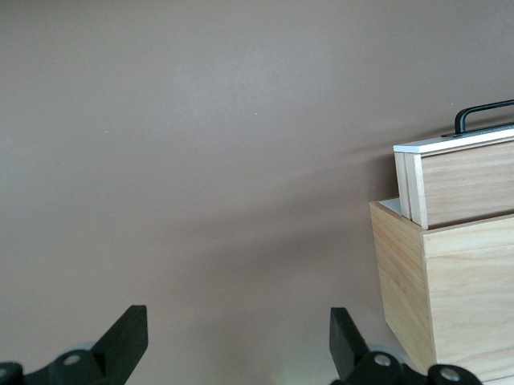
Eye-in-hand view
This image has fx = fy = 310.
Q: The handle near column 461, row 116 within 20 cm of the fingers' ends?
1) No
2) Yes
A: 1
